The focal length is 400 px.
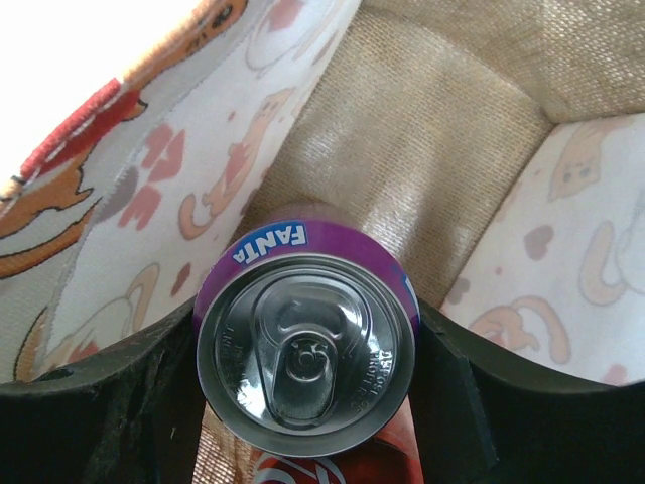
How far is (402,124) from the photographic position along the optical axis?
202 mm

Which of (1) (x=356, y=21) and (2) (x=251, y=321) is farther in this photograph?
(1) (x=356, y=21)

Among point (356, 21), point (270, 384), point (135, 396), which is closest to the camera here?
point (135, 396)

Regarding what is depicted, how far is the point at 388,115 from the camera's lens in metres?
0.201

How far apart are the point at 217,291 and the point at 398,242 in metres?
0.132

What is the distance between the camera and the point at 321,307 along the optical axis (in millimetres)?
100

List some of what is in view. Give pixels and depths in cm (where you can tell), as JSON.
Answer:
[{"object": "red can", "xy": [303, 472]}, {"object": "purple Fanta can", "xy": [305, 348], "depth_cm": 9.9}]

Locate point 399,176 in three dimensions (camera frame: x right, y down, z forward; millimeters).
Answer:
(40, -36, 207)

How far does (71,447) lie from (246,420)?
51 mm

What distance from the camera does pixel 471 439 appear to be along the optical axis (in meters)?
0.076

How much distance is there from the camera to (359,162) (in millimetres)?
204

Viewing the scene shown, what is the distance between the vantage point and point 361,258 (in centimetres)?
10.0

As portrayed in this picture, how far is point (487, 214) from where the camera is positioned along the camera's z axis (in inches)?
8.45

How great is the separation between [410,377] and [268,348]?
38 mm

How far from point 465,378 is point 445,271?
0.477 ft

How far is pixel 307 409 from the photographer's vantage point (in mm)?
100

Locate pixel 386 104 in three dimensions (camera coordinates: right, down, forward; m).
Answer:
(0.033, -0.071, 0.200)

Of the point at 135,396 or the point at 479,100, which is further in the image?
the point at 479,100
